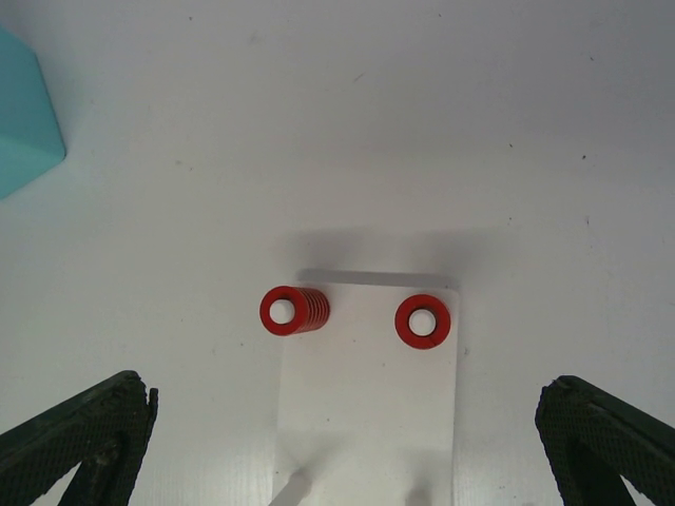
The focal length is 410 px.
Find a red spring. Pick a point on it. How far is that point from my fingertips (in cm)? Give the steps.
Where the fingertips would meet: pixel (341, 396), depth ~ 9.6 cm
Red spring: pixel (310, 306), depth ~ 25.0 cm
Forward = object depth - fingertip depth = 25.0 - 9.6 = 15.4 cm
Right of the fingertips ~ -1.8 cm
Down from the fingertips ~ -0.2 cm
Total distance = sqrt(forward**2 + right**2 + down**2) = sqrt(15.4**2 + (-1.8)**2 + (-0.2)**2) = 15.5 cm
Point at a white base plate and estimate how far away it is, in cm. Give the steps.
Pixel: (366, 401)
Edges: (280, 393), (454, 400)
Size in pixels = sqrt((454 - 280)**2 + (400 - 393)**2) = 174 px
Real size ~ 11.9 cm
Depth = focal length * real size / size in pixels = 410 * 11.9 / 174 = 28.0 cm
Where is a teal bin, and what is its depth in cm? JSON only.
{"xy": [32, 142], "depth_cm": 34.4}
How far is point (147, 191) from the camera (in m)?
0.356
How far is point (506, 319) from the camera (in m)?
0.275
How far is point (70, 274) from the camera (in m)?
0.366
